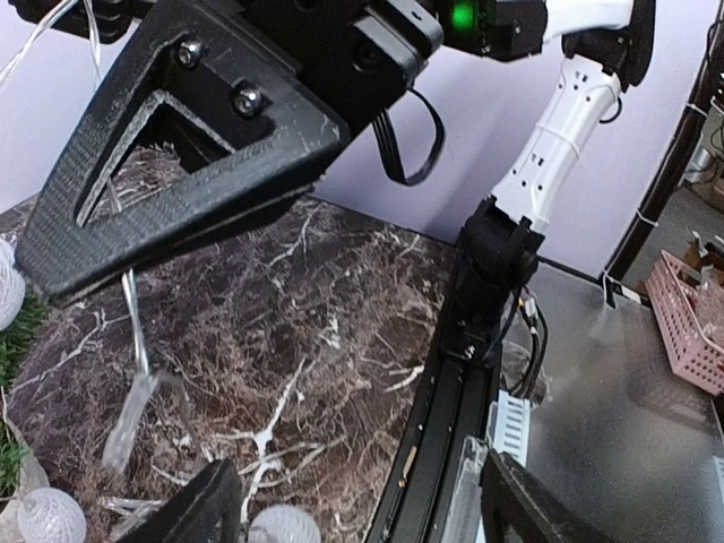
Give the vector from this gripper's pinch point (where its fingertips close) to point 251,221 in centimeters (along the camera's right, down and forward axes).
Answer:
(-3.0, -6.8, 1.3)

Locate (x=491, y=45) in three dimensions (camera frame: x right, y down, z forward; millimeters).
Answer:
(72, -118, 169)

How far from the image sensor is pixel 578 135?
0.333m

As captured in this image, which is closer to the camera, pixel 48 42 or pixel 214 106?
pixel 214 106

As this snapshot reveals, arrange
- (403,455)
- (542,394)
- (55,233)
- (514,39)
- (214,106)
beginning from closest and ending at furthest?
1. (55,233)
2. (214,106)
3. (514,39)
4. (403,455)
5. (542,394)

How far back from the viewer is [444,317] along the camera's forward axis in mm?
474

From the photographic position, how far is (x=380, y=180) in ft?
2.205

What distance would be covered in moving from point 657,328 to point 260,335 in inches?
25.87

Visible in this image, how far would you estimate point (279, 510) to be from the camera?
0.259 meters

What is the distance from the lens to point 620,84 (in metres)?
0.299

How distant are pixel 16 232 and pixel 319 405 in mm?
528

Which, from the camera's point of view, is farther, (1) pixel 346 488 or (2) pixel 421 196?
(2) pixel 421 196

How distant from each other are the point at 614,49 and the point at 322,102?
0.376 metres

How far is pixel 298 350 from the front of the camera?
39.4 centimetres

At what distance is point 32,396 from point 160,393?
0.454ft

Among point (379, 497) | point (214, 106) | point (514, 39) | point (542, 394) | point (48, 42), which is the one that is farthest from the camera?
point (48, 42)

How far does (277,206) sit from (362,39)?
5.0cm

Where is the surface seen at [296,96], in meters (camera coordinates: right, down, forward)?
(-0.013, -0.042, 0.087)

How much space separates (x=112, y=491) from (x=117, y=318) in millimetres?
198

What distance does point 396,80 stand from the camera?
0.262 feet

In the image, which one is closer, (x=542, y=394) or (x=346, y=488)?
(x=346, y=488)

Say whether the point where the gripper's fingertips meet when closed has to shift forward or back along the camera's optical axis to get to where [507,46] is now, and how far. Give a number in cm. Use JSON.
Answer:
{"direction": "forward", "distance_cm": 7.9}

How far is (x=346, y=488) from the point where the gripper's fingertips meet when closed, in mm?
229

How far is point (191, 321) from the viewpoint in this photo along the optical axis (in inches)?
15.52

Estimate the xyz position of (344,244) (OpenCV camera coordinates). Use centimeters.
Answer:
(-1.1, -4.0, 55.7)

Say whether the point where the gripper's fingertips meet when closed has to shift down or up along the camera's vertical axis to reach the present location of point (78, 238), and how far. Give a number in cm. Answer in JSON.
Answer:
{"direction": "up", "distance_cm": 6.1}

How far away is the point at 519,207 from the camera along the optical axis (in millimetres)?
373
